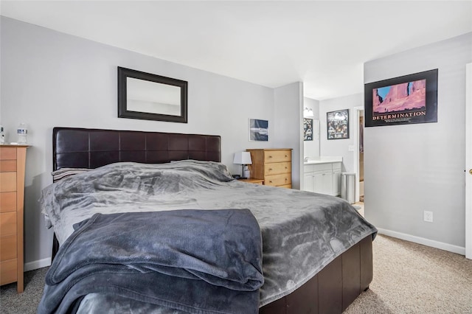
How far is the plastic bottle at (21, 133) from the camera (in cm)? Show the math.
Edge pixels: (22, 123), (22, 144)
Physical size ≈ 20.2 cm
Apparent size = 144 - 123 = 21 px
Focal length ≈ 230 px
Distance = focal length · physical size / apparent size = 230 · 20.2 / 21 = 221.2 cm
